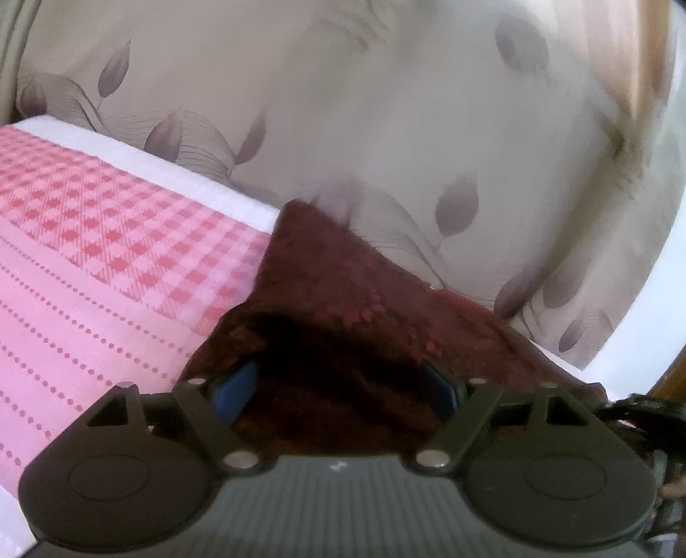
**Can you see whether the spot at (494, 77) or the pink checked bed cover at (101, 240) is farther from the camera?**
The spot at (494, 77)

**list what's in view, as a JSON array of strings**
["dark brown cloth", "pink and white patterned fabric", "curtain with leaf print", "black gripper with blue pads"]

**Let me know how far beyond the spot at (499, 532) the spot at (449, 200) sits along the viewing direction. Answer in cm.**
34.4 centimeters

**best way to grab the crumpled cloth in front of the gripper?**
Pinch a raised fold and lift slowly so it doesn't snag or drag the fabric beneath it.

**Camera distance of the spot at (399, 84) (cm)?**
31.5 centimeters

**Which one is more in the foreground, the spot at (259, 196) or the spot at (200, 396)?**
The spot at (200, 396)

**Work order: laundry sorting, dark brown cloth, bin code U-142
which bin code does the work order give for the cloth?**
The work order gives bin code U-142.

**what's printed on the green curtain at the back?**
It's beige/grey, not green; printed with leaves.

